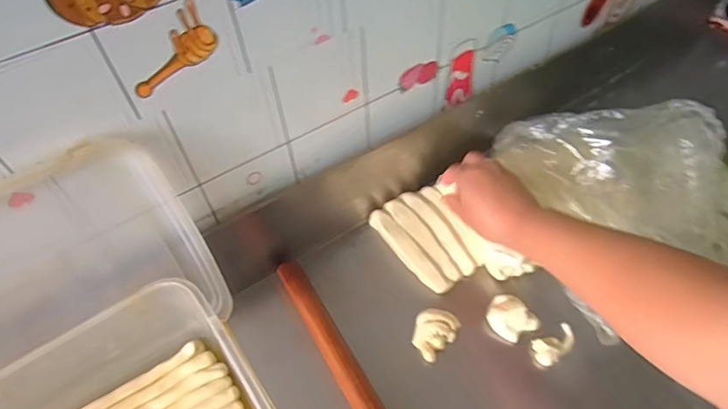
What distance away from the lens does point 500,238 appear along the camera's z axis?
46.6cm

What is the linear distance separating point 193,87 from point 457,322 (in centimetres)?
35.1

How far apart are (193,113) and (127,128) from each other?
0.058m

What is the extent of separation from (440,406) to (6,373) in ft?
1.288

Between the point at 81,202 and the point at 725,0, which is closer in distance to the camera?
the point at 81,202

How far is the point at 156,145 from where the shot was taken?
16.68 inches

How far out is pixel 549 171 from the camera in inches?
22.46

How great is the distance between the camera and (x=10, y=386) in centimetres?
42.2

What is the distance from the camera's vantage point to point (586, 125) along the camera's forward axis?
0.553 m

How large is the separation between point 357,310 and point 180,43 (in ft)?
1.083

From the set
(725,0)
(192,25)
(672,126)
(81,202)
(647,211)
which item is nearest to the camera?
(192,25)

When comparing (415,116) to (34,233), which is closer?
(34,233)

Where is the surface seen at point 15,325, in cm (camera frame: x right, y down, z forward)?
(-32.7, 11.3, 45.4)

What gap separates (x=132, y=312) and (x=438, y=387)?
0.306m

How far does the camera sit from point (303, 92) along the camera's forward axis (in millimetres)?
483

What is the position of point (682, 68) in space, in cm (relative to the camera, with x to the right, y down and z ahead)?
(60.6, -25.9, 92.8)

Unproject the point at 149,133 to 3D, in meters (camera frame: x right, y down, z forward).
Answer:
(-0.182, -0.060, 0.412)

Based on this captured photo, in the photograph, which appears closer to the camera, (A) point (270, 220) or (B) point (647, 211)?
(B) point (647, 211)

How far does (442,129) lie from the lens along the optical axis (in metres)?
0.658

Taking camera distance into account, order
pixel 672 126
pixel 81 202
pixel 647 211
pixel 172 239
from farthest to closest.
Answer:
pixel 672 126 > pixel 647 211 > pixel 172 239 > pixel 81 202

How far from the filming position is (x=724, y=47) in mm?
844

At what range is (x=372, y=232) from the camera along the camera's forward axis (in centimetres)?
61.1

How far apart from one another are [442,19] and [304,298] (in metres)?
0.339
